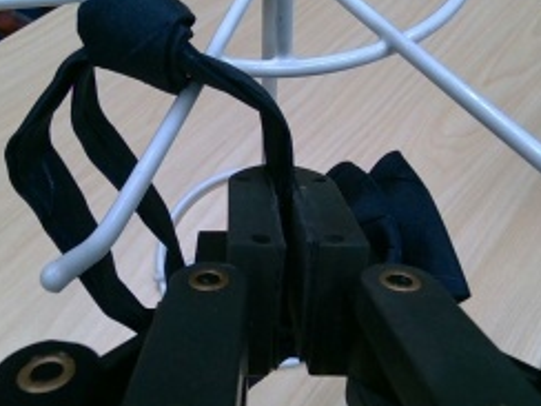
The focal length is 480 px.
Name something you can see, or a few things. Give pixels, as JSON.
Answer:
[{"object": "wire rack", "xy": [284, 9]}]

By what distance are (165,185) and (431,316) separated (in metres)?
0.278

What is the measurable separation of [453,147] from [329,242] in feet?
1.004

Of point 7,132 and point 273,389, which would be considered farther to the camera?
point 7,132

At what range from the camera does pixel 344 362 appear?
89 millimetres

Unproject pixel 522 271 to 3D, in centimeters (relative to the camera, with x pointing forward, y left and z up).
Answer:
(30.7, -15.6, -4.3)

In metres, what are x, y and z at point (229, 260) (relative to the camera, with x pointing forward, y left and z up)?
(0.085, 0.007, -0.010)

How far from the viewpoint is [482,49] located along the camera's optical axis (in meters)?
0.422

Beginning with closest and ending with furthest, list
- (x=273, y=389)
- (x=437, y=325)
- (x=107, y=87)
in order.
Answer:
(x=437, y=325) < (x=273, y=389) < (x=107, y=87)

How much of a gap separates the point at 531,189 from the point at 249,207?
1.006 ft

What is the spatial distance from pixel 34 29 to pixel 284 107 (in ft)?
0.787

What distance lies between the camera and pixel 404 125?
14.52 inches

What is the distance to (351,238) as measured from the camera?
0.085m

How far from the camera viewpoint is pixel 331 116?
14.56 inches

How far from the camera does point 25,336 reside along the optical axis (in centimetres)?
26.6

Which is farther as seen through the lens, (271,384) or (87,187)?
(87,187)

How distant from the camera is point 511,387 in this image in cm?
5.7

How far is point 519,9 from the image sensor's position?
45.6cm
